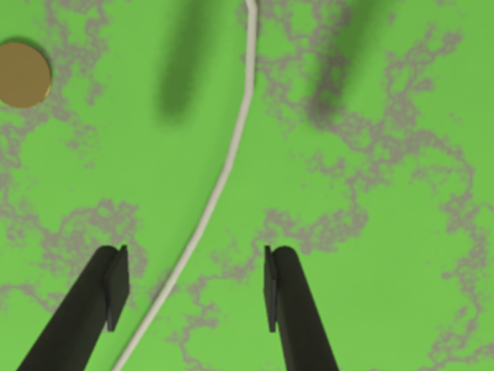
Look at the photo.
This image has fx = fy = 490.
The approach depth from the fingertips to the coin seen at (19,75) is about 3.9 centimetres.
The approach depth from the fingertips to the point at (90,150) is about 4.2 centimetres.
In the end effector frame, the vertical misalignment between the approach axis and the coin seen at (19,75) is 6.3 centimetres up.
The side of the gripper that the coin seen at (19,75) is on is the left.
